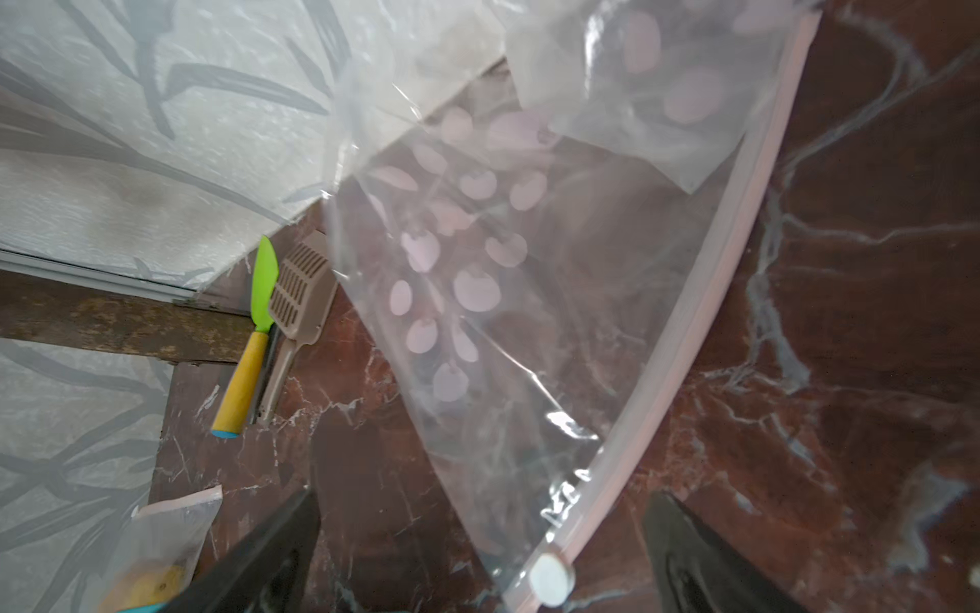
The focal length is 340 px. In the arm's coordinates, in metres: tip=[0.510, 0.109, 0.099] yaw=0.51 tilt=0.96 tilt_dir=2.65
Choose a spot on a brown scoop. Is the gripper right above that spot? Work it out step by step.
Brown scoop: pixel (301, 301)
Where the gripper would land: (590, 473)
Offset right in the picture ≈ -0.252 m
Offset up in the picture ≈ 0.119 m
Picture right, in the arm's axes = (cos(yaw), sin(yaw)) = (cos(0.51), sin(0.51)) = (0.873, 0.488)
Picture up, in the arm's axes = (-sin(yaw), cos(yaw)) = (-0.488, 0.873)
Move = offset right × picture right + offset up × picture up = -0.252 × (0.873, 0.488) + 0.119 × (-0.488, 0.873) = (-0.278, -0.019) m
Goal = tip + move = (0.510, 0.109) + (-0.278, -0.019) = (0.232, 0.090) m
Distance to move = √((-0.278)² + (-0.019)²) = 0.279 m
Lined up (within 0.02 m)? 0.279 ≥ 0.02, so no
